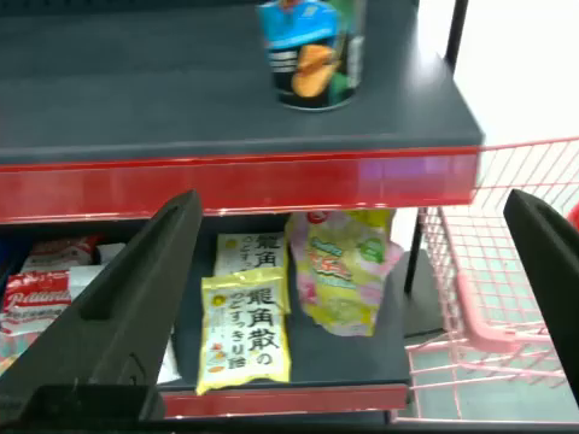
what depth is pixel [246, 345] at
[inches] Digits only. 21.6
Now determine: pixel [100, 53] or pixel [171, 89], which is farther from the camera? pixel [100, 53]
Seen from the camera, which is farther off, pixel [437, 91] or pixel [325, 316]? pixel [325, 316]
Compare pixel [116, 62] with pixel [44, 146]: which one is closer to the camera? pixel [44, 146]
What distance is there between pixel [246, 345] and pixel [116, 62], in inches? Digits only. 14.9
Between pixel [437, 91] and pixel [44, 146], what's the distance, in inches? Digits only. 10.4
